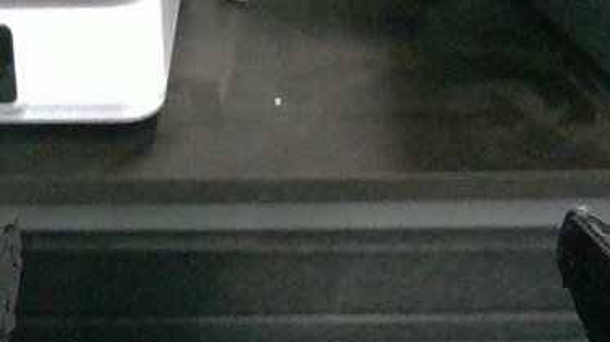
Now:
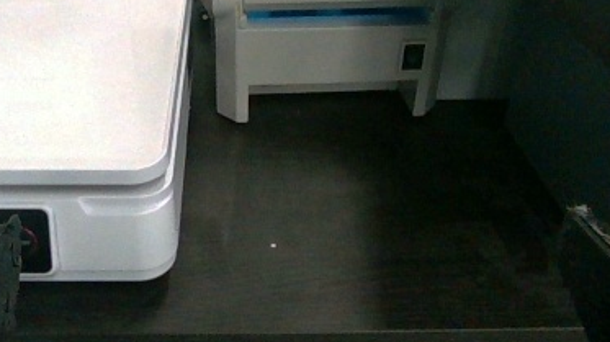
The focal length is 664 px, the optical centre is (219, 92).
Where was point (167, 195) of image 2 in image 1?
[154, 14]
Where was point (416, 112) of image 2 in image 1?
out of view
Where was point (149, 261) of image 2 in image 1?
[131, 90]
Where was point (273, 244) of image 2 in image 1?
[278, 100]
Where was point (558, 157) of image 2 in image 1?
[600, 11]
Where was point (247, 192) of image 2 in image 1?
[248, 58]
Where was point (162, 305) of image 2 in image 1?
[150, 152]
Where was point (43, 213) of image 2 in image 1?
[5, 30]
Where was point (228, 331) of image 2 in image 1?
[225, 177]
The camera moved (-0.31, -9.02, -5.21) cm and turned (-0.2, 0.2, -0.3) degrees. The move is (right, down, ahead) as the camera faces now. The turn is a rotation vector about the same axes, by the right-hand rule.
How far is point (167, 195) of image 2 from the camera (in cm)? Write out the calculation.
Same point in image 1: (154, 14)
Lens distortion: small
Without the rotation = (154, 14) rotated by (0.2, -0.2, 0.3) degrees = (152, 11)
Shift in y = 11 - 195 = -184 px
Pixels from centre = 11 - 92 = -81 px
Depth = (focal length * move down - pixels from centre * move ahead) / shift = (664 * (-9.02) - (-81) * (-5.21)) / (-184) = (-5989.28 - 422.01) / (-184) = -6411.29 / (-184) = 34.8 cm
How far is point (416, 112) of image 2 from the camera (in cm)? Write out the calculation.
Same point in image 1: out of view, so can't triangulate
Estimated depth ~ 52.9 cm
